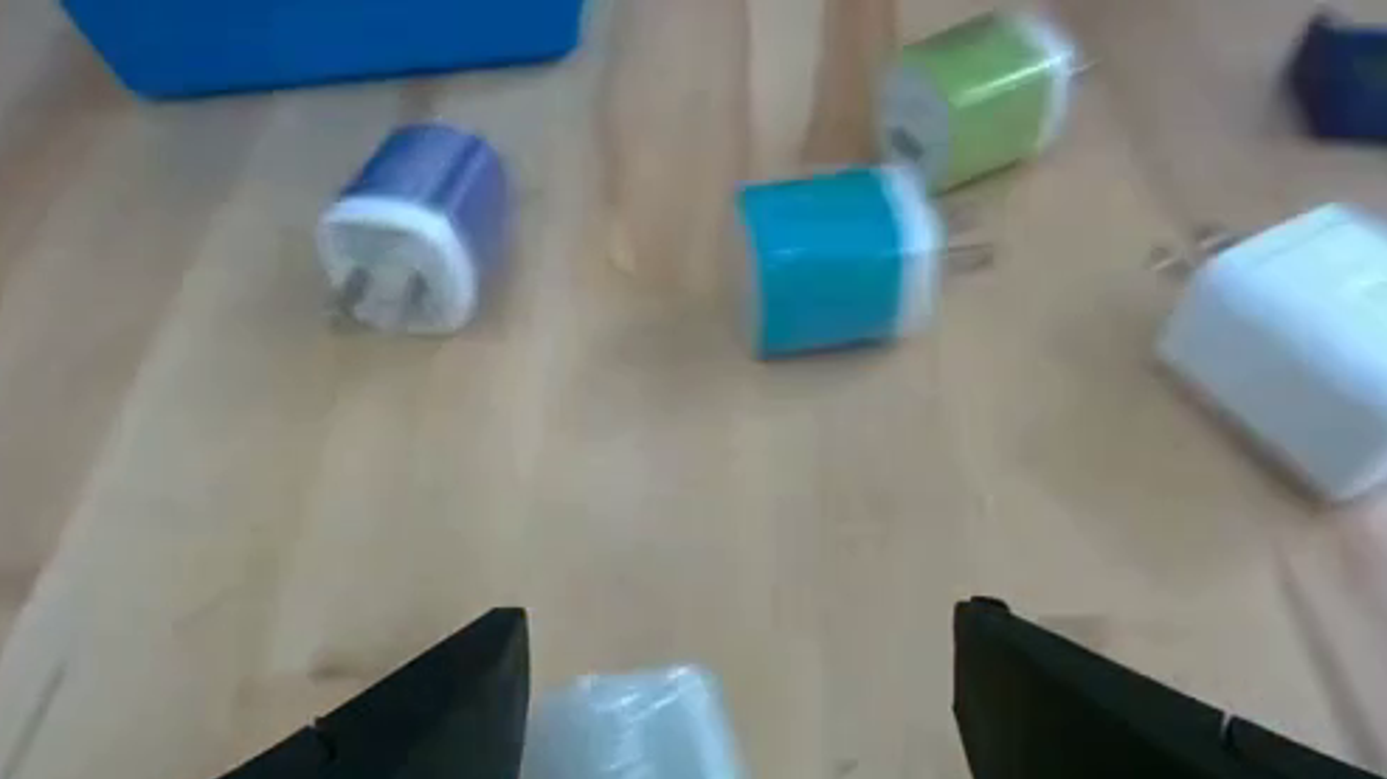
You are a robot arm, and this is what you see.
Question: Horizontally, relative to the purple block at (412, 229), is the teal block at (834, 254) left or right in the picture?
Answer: Right.

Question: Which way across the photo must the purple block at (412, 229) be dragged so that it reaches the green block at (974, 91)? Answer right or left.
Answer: Right.

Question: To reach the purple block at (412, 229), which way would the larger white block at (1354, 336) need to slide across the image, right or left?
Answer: Left.

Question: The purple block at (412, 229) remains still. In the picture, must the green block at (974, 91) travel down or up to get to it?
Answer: Down.

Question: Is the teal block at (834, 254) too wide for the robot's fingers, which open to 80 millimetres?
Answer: Nope.

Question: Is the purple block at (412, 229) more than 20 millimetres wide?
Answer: Yep.

